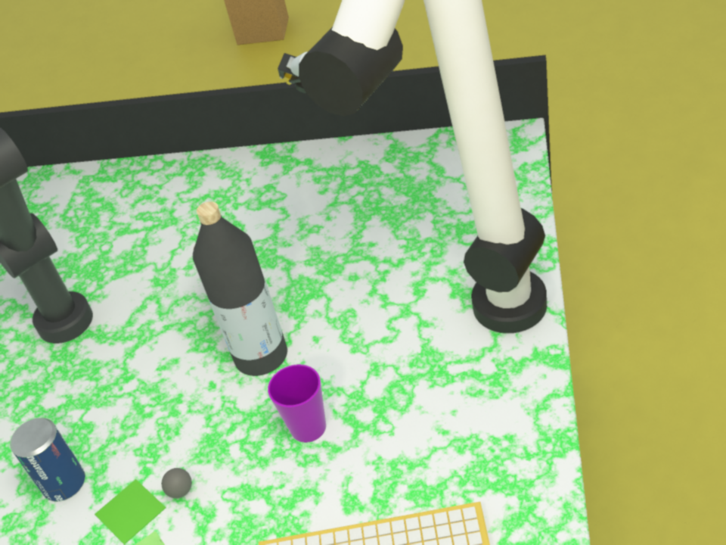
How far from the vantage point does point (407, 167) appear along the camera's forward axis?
184.4 centimetres

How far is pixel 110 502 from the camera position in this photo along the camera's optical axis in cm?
141.6

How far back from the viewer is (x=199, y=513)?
1.381 m

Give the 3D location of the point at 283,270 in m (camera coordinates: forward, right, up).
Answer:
(1.702, -0.136, 0.003)

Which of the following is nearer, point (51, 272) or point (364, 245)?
point (51, 272)

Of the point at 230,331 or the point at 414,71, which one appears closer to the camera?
the point at 230,331

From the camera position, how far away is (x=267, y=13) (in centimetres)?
362.8

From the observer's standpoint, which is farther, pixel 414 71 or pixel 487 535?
pixel 414 71

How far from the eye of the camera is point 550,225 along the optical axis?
1.671m

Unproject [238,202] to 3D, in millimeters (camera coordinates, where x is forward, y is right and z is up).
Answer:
(1855, -233, 131)

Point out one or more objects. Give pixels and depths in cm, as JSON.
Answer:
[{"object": "bottle", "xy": [238, 294], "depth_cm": 141.7}, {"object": "tile", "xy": [130, 511], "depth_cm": 140.0}]

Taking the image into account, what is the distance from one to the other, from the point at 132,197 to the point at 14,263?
41.8cm

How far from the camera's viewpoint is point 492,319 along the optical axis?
150.3 centimetres

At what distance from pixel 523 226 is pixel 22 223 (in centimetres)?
74.6

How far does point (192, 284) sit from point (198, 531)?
493mm

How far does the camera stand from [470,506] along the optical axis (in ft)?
4.275

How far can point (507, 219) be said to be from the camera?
1.391 metres

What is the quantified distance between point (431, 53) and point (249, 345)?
2.213 m
